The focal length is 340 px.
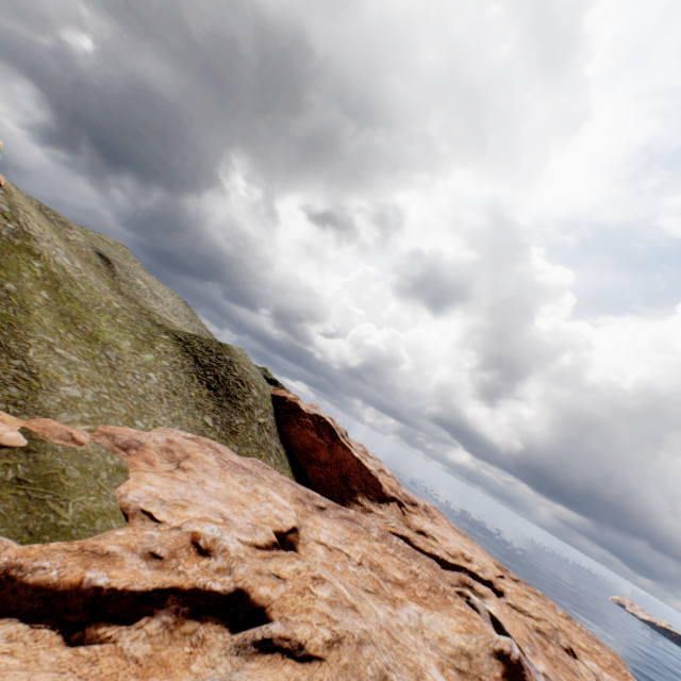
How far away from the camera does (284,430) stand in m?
51.4

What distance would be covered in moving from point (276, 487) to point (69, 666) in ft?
70.3

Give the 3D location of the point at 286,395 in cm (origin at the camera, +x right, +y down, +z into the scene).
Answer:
(-891, 908, 5644)

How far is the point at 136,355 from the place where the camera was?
37125mm

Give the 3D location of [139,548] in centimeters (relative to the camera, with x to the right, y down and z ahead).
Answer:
(-1001, 1039, 1700)

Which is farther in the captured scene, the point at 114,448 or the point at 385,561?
the point at 385,561

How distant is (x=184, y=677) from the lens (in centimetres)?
1305

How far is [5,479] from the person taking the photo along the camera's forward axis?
16703 millimetres

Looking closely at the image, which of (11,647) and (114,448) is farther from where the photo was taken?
(114,448)

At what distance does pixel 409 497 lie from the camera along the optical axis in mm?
60188

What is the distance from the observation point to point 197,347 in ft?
157

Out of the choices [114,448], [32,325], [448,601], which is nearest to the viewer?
[114,448]

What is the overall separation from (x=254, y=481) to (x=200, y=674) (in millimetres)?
18030

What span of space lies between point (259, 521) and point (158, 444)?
33.2ft

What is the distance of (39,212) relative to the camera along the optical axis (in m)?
59.9

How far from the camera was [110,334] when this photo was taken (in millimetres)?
36312

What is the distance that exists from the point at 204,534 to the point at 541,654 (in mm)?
37035

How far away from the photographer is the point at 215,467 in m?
29.2

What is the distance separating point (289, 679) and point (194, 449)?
19.6m

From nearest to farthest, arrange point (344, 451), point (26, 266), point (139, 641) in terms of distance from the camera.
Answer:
point (139, 641) → point (26, 266) → point (344, 451)

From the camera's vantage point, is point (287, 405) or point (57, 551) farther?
point (287, 405)

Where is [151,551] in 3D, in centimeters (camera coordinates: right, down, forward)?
(-949, 1061, 1711)

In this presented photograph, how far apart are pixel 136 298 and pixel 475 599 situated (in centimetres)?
6329
